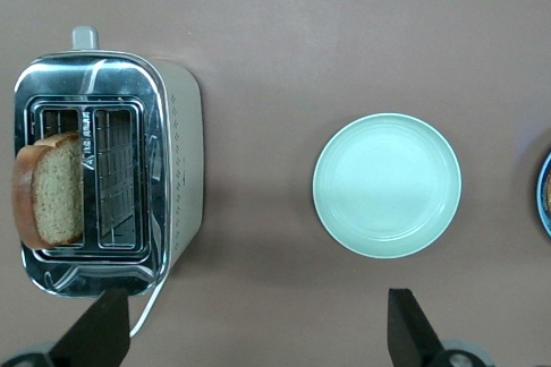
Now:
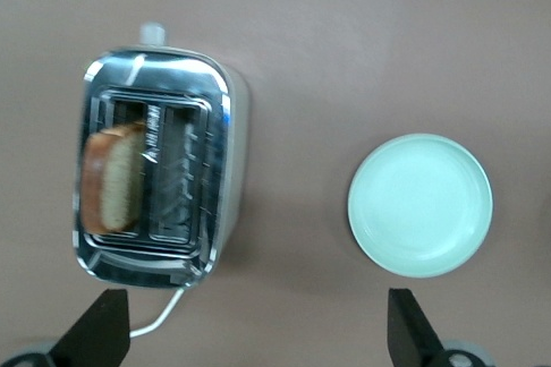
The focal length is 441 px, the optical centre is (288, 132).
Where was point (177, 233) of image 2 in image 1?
[128, 239]
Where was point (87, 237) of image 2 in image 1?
[35, 253]
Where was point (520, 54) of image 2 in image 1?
[476, 20]
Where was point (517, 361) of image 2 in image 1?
[503, 333]
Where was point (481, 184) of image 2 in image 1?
[448, 157]
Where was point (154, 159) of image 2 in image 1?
[91, 166]
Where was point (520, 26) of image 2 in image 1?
out of view
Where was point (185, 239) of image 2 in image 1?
[134, 244]
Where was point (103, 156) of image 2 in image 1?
[33, 169]
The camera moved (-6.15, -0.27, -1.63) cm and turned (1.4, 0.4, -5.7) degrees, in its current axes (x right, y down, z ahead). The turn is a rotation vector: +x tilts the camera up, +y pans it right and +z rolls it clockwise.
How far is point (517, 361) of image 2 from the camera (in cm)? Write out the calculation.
Match in image 1: (503, 333)
Lens distortion: small
Corrected for the turn = (503, 333) rotated by (-1.4, -0.4, 5.7) degrees = (480, 366)
Shift in x = 480 - 517 = -37 px
Pixels from centre = 480 - 288 = 192 px
Depth = (focal length * move right - pixels from centre * move ahead) / shift = (441 * (-6.15) - 192 * (-1.63)) / (-37) = (-2712.15 - (-312.96)) / (-37) = -2399.19 / (-37) = 64.8 cm
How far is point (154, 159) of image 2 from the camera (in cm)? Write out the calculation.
Match in image 1: (91, 166)
Lens distortion: small
Corrected for the turn = (91, 166) rotated by (-1.4, -0.4, 5.7) degrees = (84, 157)
Shift in x = 84 - 154 = -70 px
Pixels from centre = 84 - 288 = -204 px
Depth = (focal length * move right - pixels from centre * move ahead) / shift = (441 * (-6.15) - (-204) * (-1.63)) / (-70) = (-2712.15 - 332.52) / (-70) = -3044.67 / (-70) = 43.5 cm
